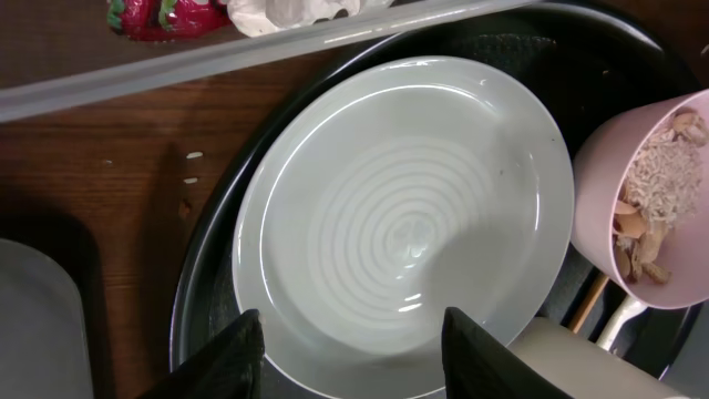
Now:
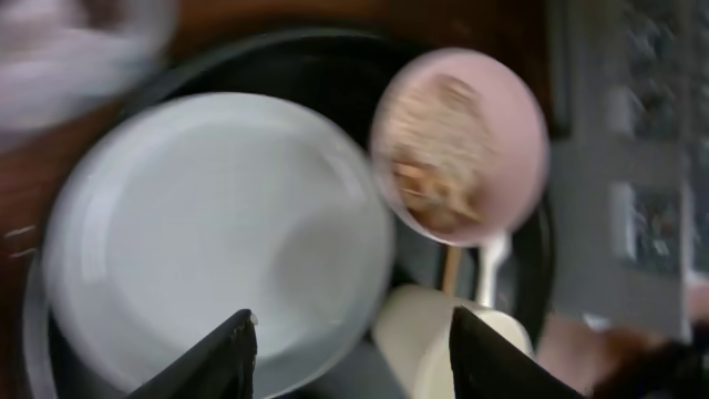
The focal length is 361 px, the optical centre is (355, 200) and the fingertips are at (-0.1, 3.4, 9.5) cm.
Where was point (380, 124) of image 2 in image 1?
[615, 148]
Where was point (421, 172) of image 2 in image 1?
[628, 210]
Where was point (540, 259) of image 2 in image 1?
[672, 336]
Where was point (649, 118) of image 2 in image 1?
out of view
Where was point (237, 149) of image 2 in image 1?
[440, 126]
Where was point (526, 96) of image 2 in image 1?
out of view
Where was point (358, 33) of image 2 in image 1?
[631, 29]
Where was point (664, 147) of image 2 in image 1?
out of view
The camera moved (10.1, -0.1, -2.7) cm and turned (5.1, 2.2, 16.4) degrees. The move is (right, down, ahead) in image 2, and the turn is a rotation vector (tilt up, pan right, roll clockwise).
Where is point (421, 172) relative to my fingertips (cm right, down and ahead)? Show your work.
In image 1: (628, 210)
Lens distortion: small
With the camera's turn undone = (628, 210) rotated by (-5.1, -2.2, -16.4) degrees = (603, 168)
Shift in x = 603 − 421 = 182 px
Pixels from centre = 603 − 355 = 248 px
Depth = (focal length × move right − pixels from centre × move ahead) ÷ shift = (361 × 10.1 − 248 × (-2.7)) ÷ 182 = (3646.1 − (-669.6)) ÷ 182 = 4315.7 ÷ 182 = 23.7 cm
Right of the camera = (x − centre x) × depth ÷ focal length = (421 − 355) × 23.7 ÷ 361 = 4.3 cm
Down from the camera = (y − centre y) × depth ÷ focal length = (172 − 200) × 23.7 ÷ 361 = -1.8 cm
From the fingertips = (right, down, depth) − fingertips = (4.3, -1.8, 23.7) − (-0.1, 3.4, 9.5) = (4.4, -5.2, 14.2) cm
Is that point where the fingertips would close? no
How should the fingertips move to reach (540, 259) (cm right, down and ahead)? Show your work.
In image 1: (672, 336)
Lens distortion: small
With the camera's turn undone = (672, 336) rotated by (-5.1, -2.2, -16.4) degrees = (685, 274)
Shift in x = 685 − 540 = 145 px
Pixels from centre = 685 − 355 = 330 px
Depth = (focal length × move right − pixels from centre × move ahead) ÷ shift = (361 × 10.1 − 330 × (-2.7)) ÷ 145 = (3646.1 − (-891)) ÷ 145 = 4537.1 ÷ 145 = 31.3 cm
Right of the camera = (x − centre x) × depth ÷ focal length = (540 − 355) × 31.3 ÷ 361 = 16.0 cm
Down from the camera = (y − centre y) × depth ÷ focal length = (259 − 200) × 31.3 ÷ 361 = 5.1 cm
From the fingertips = (right, down, depth) − fingertips = (16.0, 5.1, 31.3) − (-0.1, 3.4, 9.5) = (16.1, 1.7, 21.8) cm
Is that point where the fingertips would close? no
